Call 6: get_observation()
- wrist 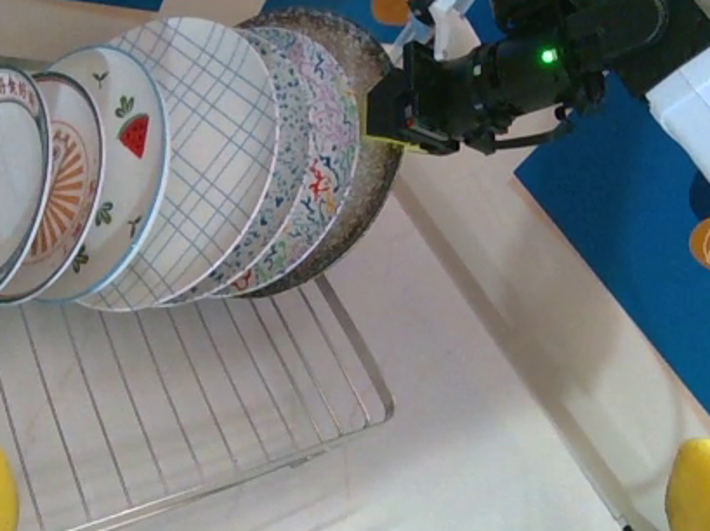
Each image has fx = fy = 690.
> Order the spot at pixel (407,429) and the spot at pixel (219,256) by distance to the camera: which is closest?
The spot at pixel (219,256).
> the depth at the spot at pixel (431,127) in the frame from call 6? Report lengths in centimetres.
Around 50.6cm.
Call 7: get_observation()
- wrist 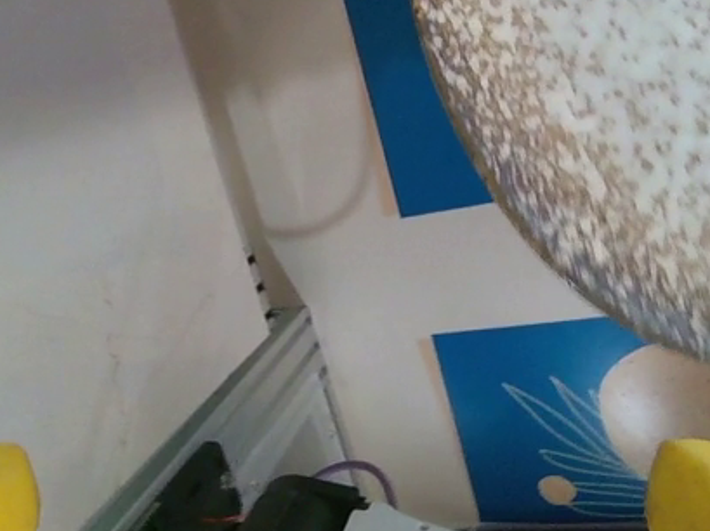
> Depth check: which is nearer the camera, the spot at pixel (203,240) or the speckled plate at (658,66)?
The speckled plate at (658,66).
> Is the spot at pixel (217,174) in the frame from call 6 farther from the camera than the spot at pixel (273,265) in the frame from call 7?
No.
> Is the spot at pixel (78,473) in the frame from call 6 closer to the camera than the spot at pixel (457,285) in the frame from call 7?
Yes.
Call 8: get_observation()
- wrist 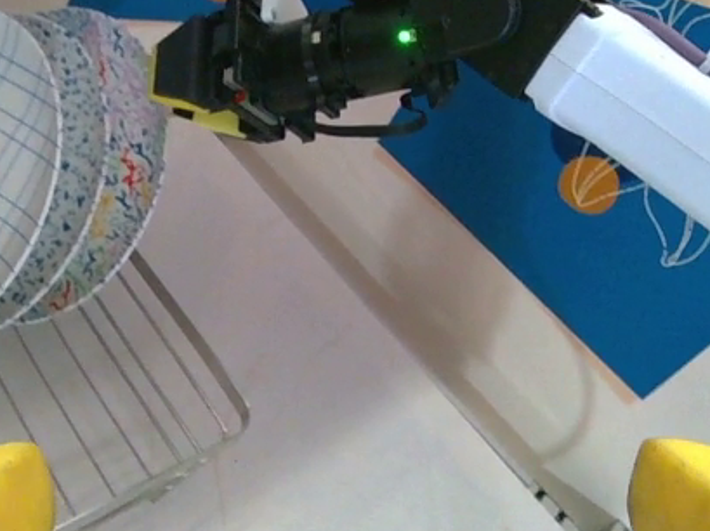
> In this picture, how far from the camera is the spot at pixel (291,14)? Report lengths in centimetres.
Around 45.3cm.
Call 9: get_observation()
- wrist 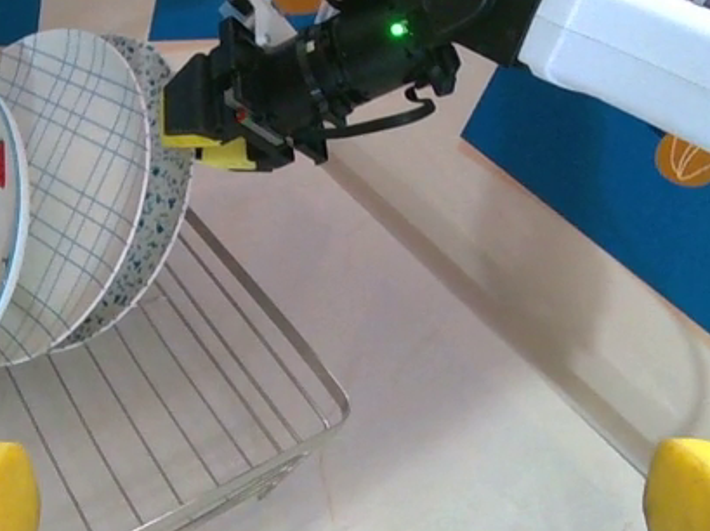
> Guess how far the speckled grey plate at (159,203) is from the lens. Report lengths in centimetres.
Around 43.9cm.
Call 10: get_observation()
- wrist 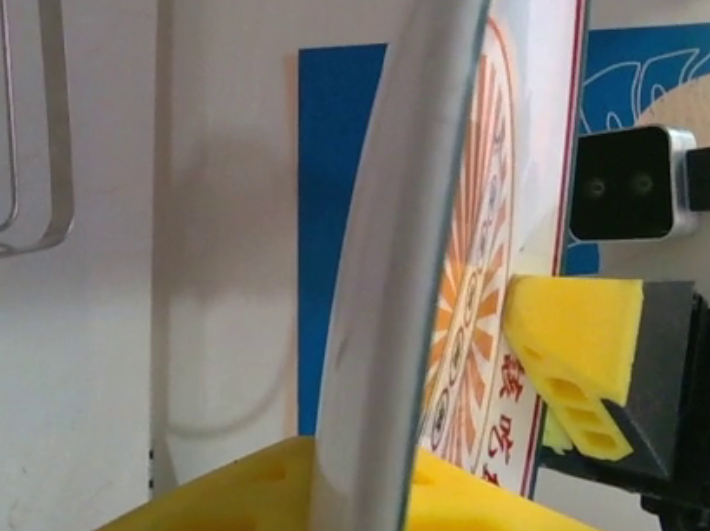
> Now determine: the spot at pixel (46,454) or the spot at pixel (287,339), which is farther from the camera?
The spot at pixel (287,339).
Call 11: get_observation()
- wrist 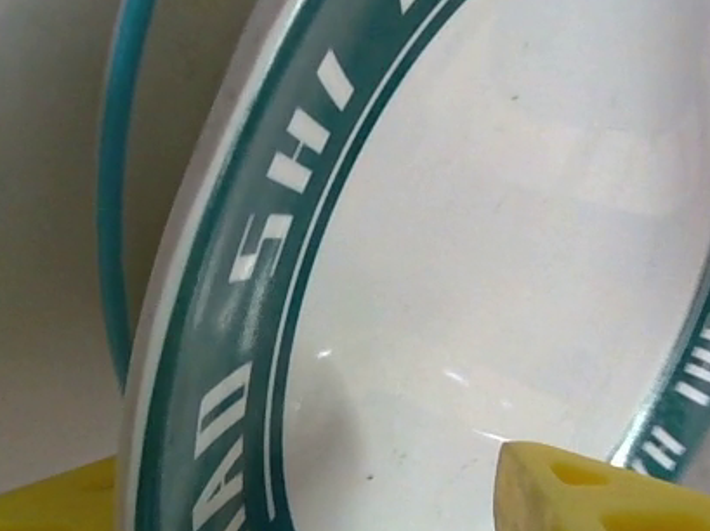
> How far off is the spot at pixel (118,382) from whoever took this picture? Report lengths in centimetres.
Around 11.5cm.
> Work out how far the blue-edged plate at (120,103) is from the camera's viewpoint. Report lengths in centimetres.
Around 9.7cm.
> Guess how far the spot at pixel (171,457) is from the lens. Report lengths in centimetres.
Around 6.5cm.
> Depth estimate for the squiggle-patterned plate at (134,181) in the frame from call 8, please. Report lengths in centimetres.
Around 45.7cm.
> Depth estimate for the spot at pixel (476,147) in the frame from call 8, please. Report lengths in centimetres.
Around 76.7cm.
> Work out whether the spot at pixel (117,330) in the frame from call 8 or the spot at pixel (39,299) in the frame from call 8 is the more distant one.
The spot at pixel (117,330) in the frame from call 8.
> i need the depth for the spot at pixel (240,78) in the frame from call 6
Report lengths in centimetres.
Around 52.7cm.
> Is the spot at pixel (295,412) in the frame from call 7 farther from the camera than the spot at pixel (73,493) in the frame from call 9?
Yes.
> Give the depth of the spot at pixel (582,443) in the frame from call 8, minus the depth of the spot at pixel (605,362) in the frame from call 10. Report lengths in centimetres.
59.8cm.
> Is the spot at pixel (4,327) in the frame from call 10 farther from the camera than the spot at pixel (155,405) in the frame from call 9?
No.
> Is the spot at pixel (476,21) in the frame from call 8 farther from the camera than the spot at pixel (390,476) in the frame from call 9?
No.
